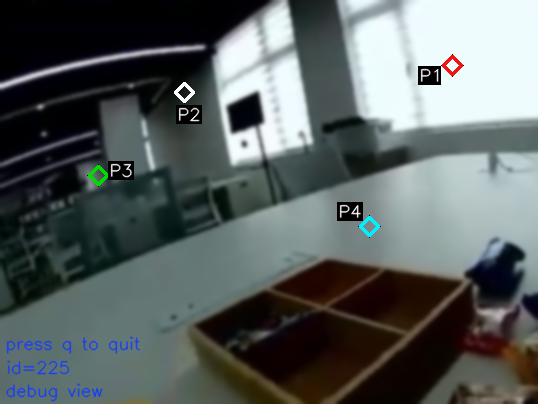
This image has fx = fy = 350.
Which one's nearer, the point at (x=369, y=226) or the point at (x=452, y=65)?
point at (x=369, y=226)
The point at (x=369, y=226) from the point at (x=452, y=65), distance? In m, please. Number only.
2.12
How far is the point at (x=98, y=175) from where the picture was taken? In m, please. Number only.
5.79
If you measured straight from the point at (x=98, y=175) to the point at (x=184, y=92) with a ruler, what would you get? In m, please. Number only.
2.14
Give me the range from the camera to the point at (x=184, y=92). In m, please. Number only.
5.38
